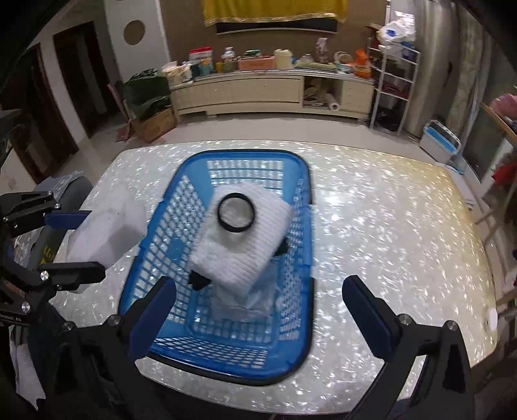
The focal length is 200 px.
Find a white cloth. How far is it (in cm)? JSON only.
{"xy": [228, 258], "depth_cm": 19.4}
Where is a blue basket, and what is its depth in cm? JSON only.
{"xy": [252, 346], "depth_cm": 21.9}
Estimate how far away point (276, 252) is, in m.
0.232
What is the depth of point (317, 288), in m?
0.264
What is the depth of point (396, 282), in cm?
25.2
